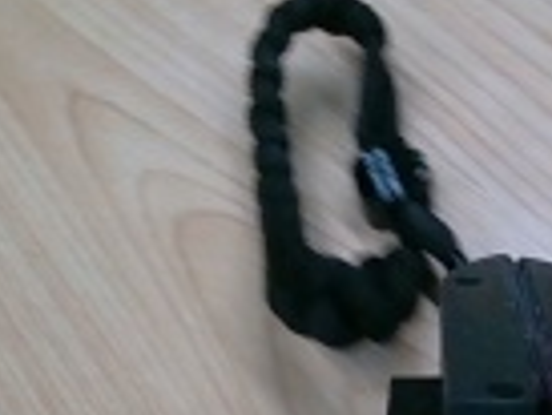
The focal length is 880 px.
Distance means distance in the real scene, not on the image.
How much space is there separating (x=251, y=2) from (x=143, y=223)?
0.066 meters

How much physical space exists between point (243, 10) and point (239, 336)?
0.291 ft

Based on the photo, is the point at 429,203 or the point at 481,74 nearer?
the point at 429,203

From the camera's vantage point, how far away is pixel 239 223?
0.551ft

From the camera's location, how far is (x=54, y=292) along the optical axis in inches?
6.56

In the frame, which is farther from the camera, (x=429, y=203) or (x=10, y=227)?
(x=10, y=227)

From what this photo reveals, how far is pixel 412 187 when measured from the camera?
158mm

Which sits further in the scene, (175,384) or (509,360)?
(175,384)

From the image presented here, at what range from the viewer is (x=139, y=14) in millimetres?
216

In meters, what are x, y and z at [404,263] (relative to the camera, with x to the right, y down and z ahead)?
(0.022, 0.009, 0.145)

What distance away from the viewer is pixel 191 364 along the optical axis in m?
0.150

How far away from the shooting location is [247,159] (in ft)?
0.586

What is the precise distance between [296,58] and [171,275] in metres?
0.060

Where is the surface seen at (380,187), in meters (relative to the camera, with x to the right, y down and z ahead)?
(0.019, -0.003, 0.155)

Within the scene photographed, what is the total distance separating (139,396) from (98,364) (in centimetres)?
1.1

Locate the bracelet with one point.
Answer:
(312, 151)

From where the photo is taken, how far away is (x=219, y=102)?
7.50 inches

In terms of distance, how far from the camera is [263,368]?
14.6cm
